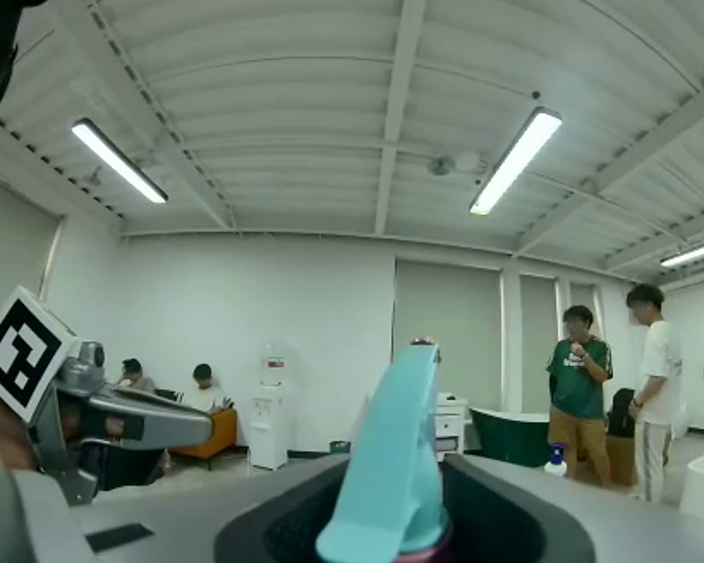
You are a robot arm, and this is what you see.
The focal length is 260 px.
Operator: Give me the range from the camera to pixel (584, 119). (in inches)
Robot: 50.7 inches.
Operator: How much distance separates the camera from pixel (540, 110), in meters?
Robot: 1.133 meters.
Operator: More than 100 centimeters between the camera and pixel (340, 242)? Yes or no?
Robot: Yes.
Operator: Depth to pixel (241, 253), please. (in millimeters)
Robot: 3365 millimeters.
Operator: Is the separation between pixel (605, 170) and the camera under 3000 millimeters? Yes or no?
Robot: Yes.
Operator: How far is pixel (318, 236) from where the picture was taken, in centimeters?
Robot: 338.2 centimeters.
